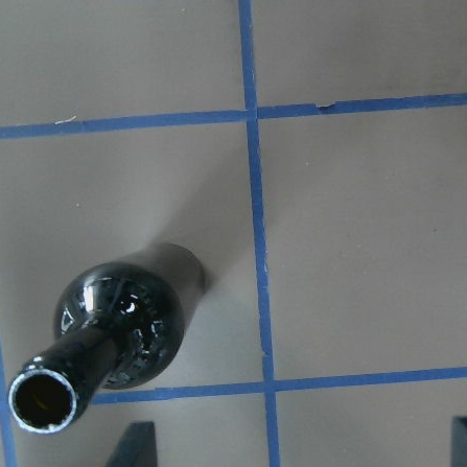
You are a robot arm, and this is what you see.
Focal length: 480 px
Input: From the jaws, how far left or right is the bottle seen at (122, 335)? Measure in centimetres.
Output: 8.2 centimetres to the left
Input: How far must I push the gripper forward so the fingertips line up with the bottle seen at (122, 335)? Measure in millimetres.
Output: 79 millimetres
